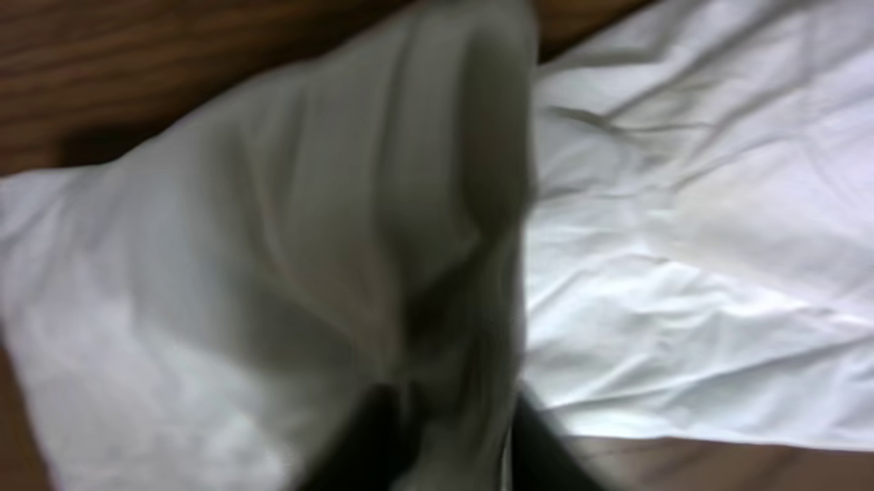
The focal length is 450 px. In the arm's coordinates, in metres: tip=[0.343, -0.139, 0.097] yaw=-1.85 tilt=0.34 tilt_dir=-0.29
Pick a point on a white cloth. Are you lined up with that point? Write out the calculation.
White cloth: pixel (699, 258)
Where the gripper would land: (437, 306)
Error right in the picture ~ 0.118 m
Error up in the picture ~ 0.018 m
Picture right, in the arm's axes = (cos(yaw), sin(yaw)) = (cos(-1.85), sin(-1.85)) = (-0.276, -0.961)
Picture up, in the arm's axes = (-sin(yaw), cos(yaw)) = (0.961, -0.276)
Move = error right * picture right + error up * picture up = 0.118 * (-0.276, -0.961) + 0.018 * (0.961, -0.276) = (-0.015, -0.118) m
Goal = tip + move = (0.343, -0.139) + (-0.015, -0.118) = (0.328, -0.257) m
Distance to move = sqrt((-0.015)**2 + (-0.118)**2) = 0.119 m
Lined up (within 0.02 m)? 0.119 >= 0.02, so no
